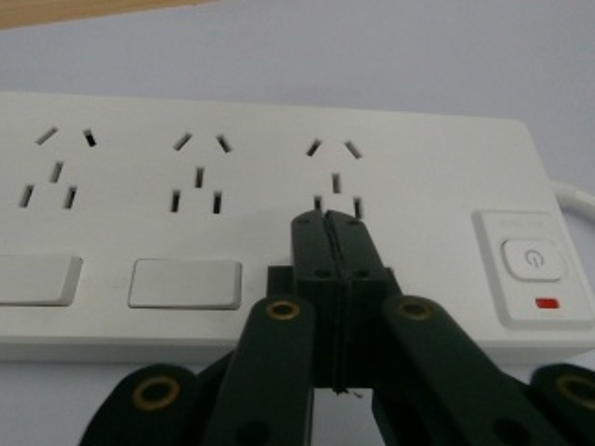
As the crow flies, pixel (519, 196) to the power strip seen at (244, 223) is 93 millimetres.
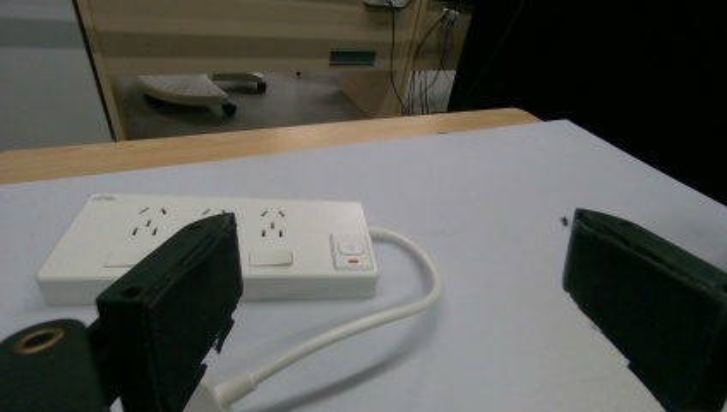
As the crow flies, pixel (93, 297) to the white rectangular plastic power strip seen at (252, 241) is 103 millimetres.
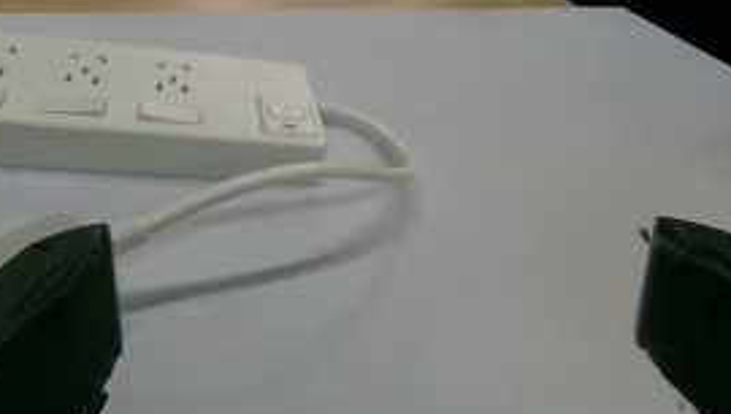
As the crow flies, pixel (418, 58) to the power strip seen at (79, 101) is 273 millimetres.
